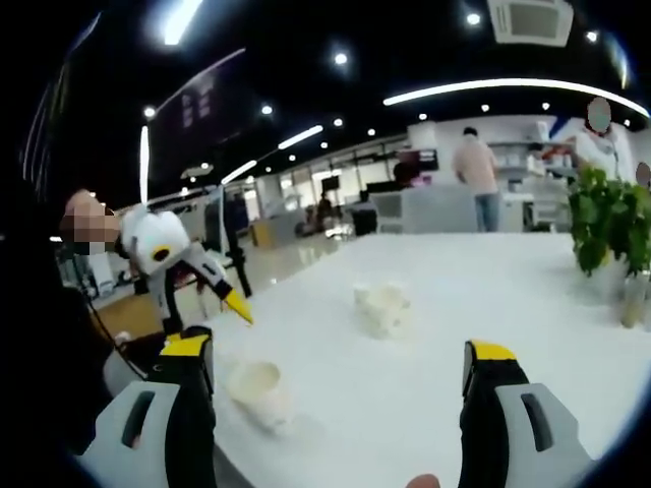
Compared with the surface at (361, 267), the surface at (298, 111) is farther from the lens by 2738 millimetres.
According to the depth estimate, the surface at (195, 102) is 501 millimetres from the camera.
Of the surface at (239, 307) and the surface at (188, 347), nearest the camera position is the surface at (188, 347).
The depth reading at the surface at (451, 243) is 881 millimetres.
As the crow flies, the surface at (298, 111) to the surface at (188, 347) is 4449 millimetres.
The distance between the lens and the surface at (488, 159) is 1862 millimetres.
